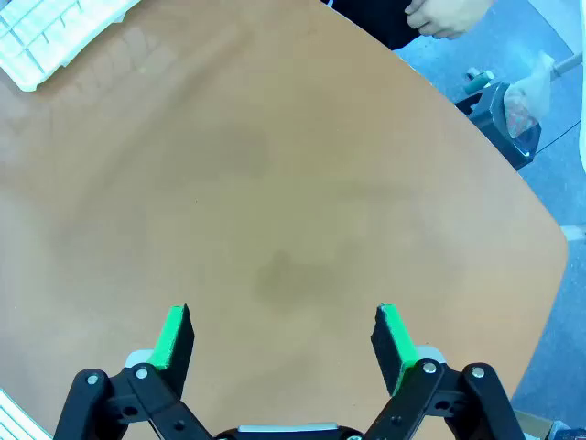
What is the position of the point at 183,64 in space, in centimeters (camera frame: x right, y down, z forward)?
(-11.8, -17.3, 31.3)

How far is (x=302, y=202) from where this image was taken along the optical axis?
322mm

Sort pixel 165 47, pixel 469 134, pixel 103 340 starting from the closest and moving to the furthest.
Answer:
pixel 103 340, pixel 165 47, pixel 469 134

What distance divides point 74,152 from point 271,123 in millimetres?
208

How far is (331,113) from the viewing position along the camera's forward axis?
339mm

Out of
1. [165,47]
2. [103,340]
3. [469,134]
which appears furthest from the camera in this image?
[469,134]

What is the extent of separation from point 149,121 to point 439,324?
0.378 meters

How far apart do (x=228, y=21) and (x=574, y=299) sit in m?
2.061

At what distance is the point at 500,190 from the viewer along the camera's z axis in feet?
1.233

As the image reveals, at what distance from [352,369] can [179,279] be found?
0.194 meters

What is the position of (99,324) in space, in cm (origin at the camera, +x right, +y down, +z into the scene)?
(-18.7, 9.4, 27.2)

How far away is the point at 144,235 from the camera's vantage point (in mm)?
290

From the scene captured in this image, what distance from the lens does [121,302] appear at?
279 mm

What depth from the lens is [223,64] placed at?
1.056 feet

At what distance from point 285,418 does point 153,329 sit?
15.7 cm

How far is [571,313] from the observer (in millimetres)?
1341

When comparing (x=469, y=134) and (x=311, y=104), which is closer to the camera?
(x=311, y=104)

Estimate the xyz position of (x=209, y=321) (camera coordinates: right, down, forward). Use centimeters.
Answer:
(-7.9, 8.8, 29.4)

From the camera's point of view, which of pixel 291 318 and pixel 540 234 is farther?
pixel 540 234

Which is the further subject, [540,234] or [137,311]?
[540,234]

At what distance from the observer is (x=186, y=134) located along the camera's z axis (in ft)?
1.008

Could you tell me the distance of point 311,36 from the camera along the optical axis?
0.346 metres

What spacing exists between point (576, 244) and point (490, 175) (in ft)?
5.578
